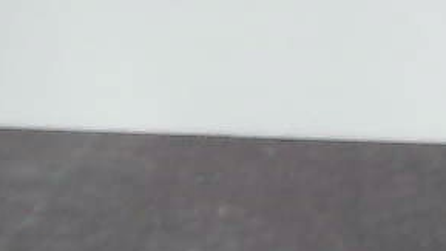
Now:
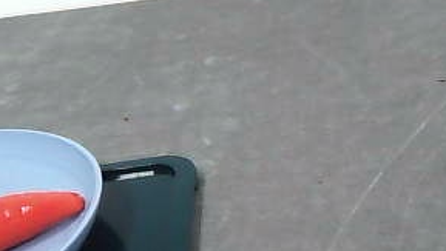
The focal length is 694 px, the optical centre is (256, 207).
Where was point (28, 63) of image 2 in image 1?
[56, 184]
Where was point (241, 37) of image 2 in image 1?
[253, 191]
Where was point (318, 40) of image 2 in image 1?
[322, 208]
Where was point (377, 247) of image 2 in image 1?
out of view
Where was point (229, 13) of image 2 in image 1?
[244, 162]
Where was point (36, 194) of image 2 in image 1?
out of view
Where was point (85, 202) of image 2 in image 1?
out of view
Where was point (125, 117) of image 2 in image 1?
out of view
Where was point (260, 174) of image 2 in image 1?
out of view
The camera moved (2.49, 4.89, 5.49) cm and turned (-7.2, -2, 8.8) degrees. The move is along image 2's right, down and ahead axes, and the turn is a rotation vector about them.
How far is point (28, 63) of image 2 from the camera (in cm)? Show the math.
Match in image 1: (56, 184)
Lens distortion: small
Without the rotation = (56, 184) rotated by (7.2, 2, -8.8) degrees = (72, 126)
Parallax in y = 126 − 63 = 63 px
Pixels from centre = 126 − 207 = -81 px
Depth = (focal length × move down − pixels from centre × move ahead) ÷ parallax = (694 × 4.89 − (-81) × 5.49) ÷ 63 = (3393.66 − (-444.69)) ÷ 63 = 3838.35 ÷ 63 = 60.9 cm
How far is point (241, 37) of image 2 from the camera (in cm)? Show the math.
Match in image 1: (253, 191)
Lens distortion: small
Without the rotation = (253, 191) rotated by (7.2, 2, -8.8) degrees = (268, 102)
Parallax in y = 102 − 37 = 65 px
Pixels from centre = 102 − 207 = -105 px
Depth = (focal length × move down − pixels from centre × move ahead) ÷ parallax = (694 × 4.89 − (-105) × 5.49) ÷ 65 = (3393.66 − (-576.45)) ÷ 65 = 3970.11 ÷ 65 = 61.1 cm
